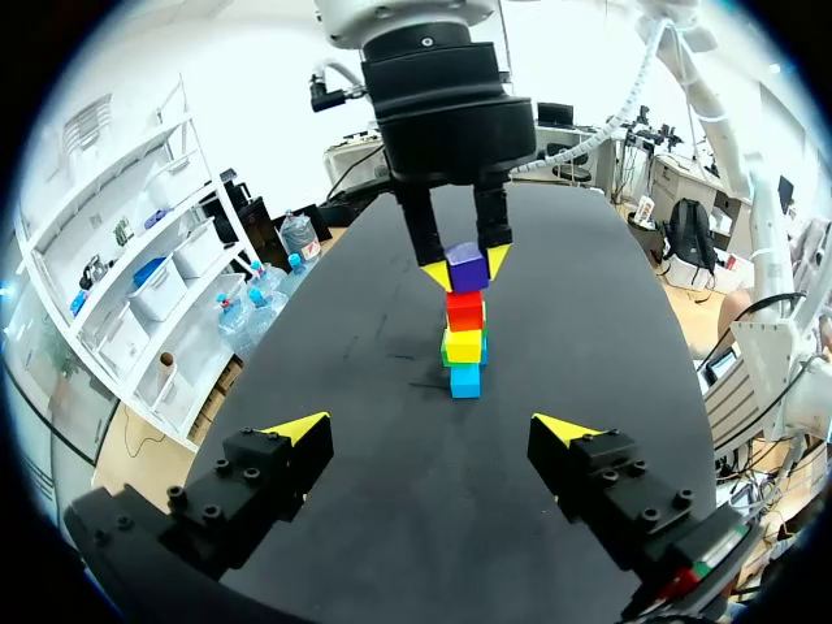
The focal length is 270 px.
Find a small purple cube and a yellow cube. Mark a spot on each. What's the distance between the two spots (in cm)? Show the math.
Small purple cube: pixel (466, 260), depth ≈ 21.1 cm
Yellow cube: pixel (463, 345), depth ≈ 24.1 cm
Offset in the image plane ≈ 6.9 cm
Depth offset = 24.1 - 21.1 = 3.0 cm
Straight-line distance = √(offset in the image plane² + depth offset²) = √(6.9² + 3.0²) = 7.5 cm
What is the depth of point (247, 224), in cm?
146.1
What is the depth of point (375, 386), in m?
0.320
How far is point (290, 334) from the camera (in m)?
0.408
